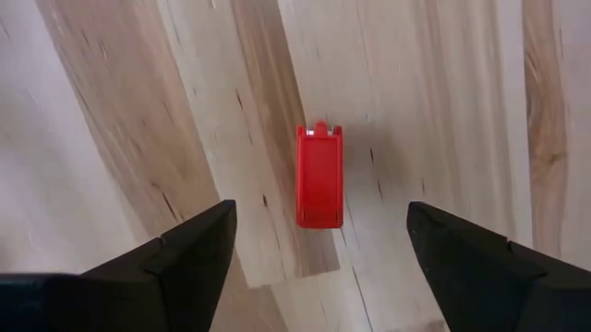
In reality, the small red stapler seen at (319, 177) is 0.017 m wide.
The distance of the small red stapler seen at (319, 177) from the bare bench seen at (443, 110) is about 0.060 m.
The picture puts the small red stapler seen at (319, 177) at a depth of 0.108 m.
